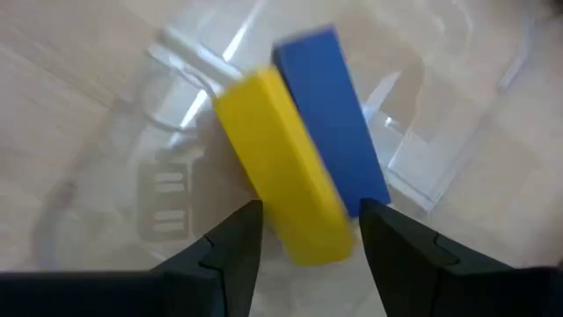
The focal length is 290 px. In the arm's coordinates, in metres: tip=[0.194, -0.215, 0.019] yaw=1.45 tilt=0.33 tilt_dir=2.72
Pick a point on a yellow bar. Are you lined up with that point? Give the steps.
Yellow bar: at (281, 167)
Where the gripper would land: (312, 209)
Error right in the image ~ -0.012 m
Error up in the image ~ 0.016 m
Image right, in the arm's axes = (cos(yaw), sin(yaw)) = (cos(1.45), sin(1.45)) = (0.121, 0.993)
Image up, in the arm's axes = (-sin(yaw), cos(yaw)) = (-0.993, 0.121)
Move = error right * image right + error up * image up = -0.012 * (0.121, 0.993) + 0.016 * (-0.993, 0.121) = (-0.017, -0.010) m
Goal = tip + move = (0.194, -0.215) + (-0.017, -0.010) = (0.177, -0.225) m
Length of the move = sqrt((-0.017)**2 + (-0.010)**2) = 0.01972 m
Lined up (within 0.02 m)? 0.01972 < 0.02, so yes
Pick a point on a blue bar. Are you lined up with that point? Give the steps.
Blue bar: at (330, 114)
Where the gripper would land: (312, 209)
Error right in the image ~ 0.007 m
Error up in the image ~ 0.035 m
Image right, in the arm's axes = (cos(yaw), sin(yaw)) = (cos(1.45), sin(1.45)) = (0.121, 0.993)
Image up, in the arm's axes = (-sin(yaw), cos(yaw)) = (-0.993, 0.121)
Move = error right * image right + error up * image up = 0.007 * (0.121, 0.993) + 0.035 * (-0.993, 0.121) = (-0.034, 0.011) m
Goal = tip + move = (0.194, -0.215) + (-0.034, 0.011) = (0.160, -0.204) m
Length of the move = sqrt((-0.034)**2 + 0.011**2) = 0.036 m
Lined up (within 0.02 m)? 0.036 >= 0.02, so no
